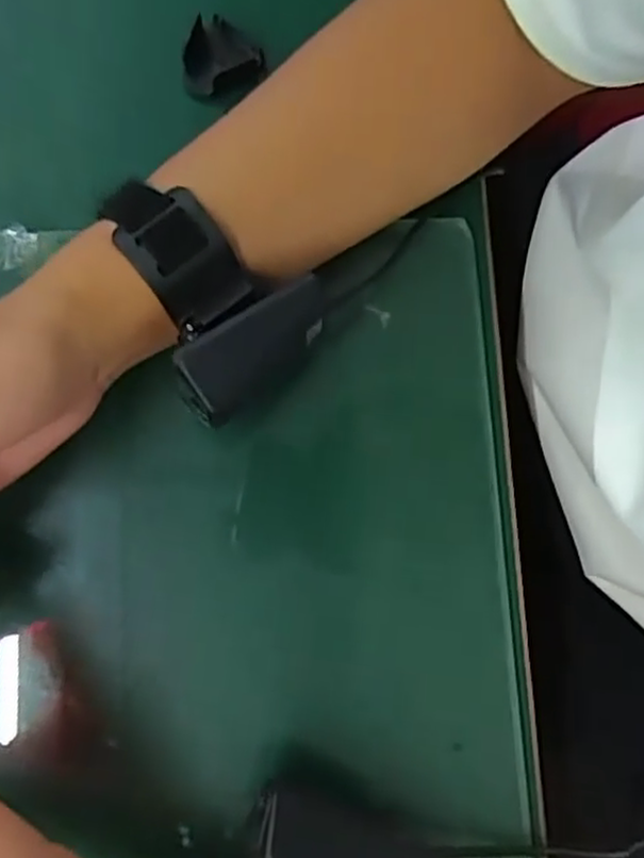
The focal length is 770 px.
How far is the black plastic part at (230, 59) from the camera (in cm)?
38.3
